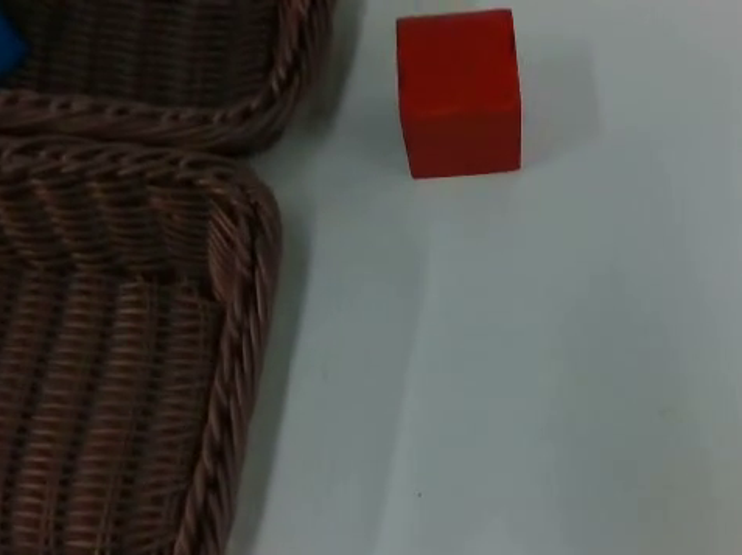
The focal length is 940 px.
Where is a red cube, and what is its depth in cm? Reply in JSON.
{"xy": [458, 62], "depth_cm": 39.0}
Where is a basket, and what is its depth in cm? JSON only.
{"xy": [123, 260], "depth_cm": 40.4}
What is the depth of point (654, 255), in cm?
41.2
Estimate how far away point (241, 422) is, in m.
0.339
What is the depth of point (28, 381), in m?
0.397
